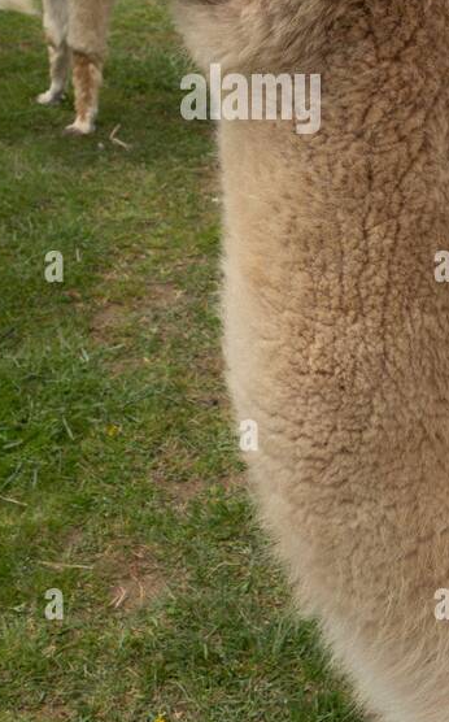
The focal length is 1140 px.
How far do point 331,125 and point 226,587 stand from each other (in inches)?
84.7

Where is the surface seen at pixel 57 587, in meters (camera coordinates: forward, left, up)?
(3.39, 0.47, -0.62)

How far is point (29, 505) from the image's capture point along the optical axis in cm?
367

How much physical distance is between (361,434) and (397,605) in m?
0.26

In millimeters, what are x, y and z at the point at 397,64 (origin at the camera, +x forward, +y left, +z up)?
(1424, -223, 378)

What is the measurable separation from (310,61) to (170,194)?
4.14 metres

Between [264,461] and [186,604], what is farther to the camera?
[186,604]

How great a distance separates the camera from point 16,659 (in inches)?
125

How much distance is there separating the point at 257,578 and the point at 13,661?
72 cm

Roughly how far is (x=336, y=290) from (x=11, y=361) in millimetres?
2890

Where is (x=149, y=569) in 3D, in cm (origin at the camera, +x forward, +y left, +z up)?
(348, 21, -59)

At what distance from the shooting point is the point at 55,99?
6524 mm

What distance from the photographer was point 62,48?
6411 millimetres

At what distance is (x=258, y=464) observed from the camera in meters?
1.69

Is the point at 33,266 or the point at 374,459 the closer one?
the point at 374,459

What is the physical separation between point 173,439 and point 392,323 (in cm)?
249

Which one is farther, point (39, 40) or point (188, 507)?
point (39, 40)

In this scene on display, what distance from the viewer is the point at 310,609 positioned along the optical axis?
1795 millimetres

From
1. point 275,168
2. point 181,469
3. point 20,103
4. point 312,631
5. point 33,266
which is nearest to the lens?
point 275,168

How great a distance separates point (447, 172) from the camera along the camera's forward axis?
1.46 m

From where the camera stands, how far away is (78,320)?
4575 millimetres

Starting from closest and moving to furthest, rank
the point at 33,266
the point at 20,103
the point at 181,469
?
the point at 181,469 → the point at 33,266 → the point at 20,103

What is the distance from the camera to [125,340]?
4.46 metres
